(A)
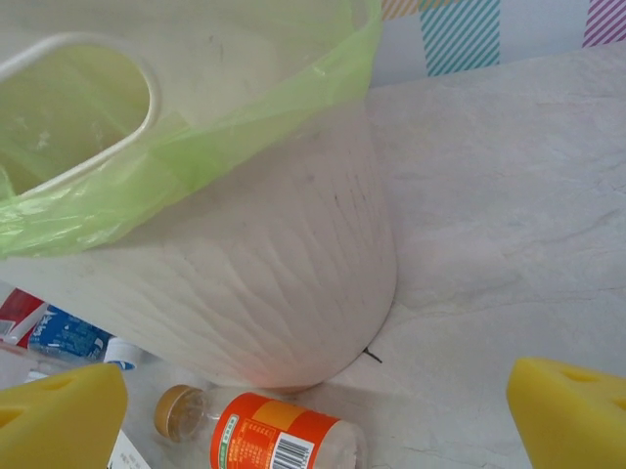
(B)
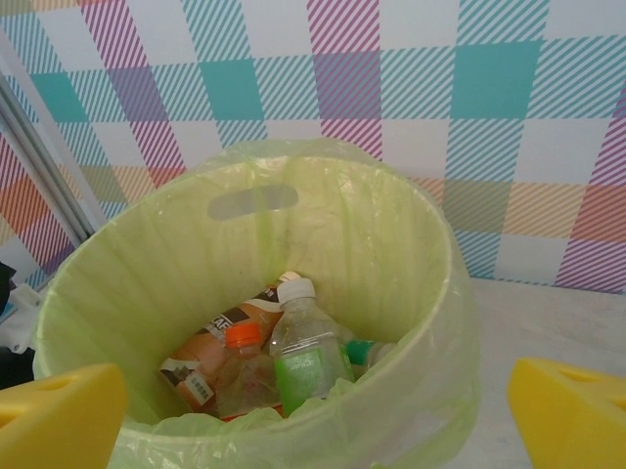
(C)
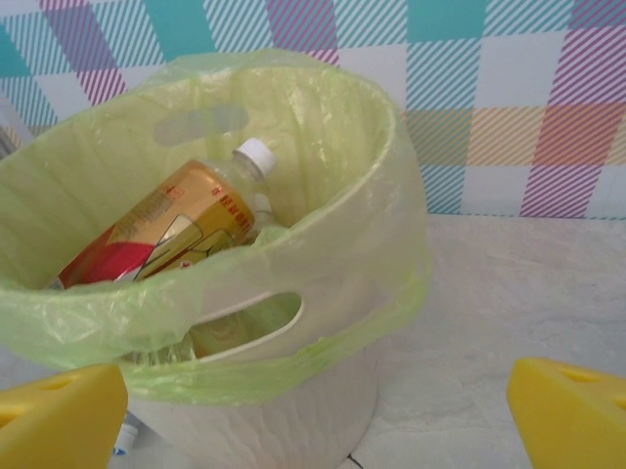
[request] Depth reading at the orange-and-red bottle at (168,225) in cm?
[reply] 24.9 cm
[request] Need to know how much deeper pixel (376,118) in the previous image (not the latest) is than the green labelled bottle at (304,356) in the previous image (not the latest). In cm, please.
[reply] 22.8 cm
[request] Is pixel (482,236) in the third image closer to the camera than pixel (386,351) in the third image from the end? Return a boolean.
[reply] false
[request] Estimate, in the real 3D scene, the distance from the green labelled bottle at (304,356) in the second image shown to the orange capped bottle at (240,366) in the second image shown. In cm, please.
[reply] 6.9 cm
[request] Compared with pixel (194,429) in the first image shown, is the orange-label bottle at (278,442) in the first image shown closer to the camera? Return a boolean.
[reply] true
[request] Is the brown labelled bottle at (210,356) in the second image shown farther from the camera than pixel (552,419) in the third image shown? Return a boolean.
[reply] true
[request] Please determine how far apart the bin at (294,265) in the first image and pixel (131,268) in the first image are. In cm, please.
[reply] 7.5 cm
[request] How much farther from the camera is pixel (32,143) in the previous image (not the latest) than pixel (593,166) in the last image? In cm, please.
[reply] 23.0 cm
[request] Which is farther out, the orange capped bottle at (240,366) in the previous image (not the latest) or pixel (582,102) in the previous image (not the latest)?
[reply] pixel (582,102) in the previous image (not the latest)
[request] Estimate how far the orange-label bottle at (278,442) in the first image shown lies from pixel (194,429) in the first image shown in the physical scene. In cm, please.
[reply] 10.3 cm
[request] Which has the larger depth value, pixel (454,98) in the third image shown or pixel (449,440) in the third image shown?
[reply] pixel (454,98) in the third image shown
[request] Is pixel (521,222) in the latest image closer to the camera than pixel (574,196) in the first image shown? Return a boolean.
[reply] false
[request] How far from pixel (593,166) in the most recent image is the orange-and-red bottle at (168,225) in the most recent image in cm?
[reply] 55.8 cm
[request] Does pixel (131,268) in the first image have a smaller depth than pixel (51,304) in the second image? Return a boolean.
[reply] true
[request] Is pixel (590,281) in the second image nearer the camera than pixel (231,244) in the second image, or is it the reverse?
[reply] pixel (231,244) in the second image
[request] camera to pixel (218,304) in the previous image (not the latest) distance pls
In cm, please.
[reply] 40.9 cm
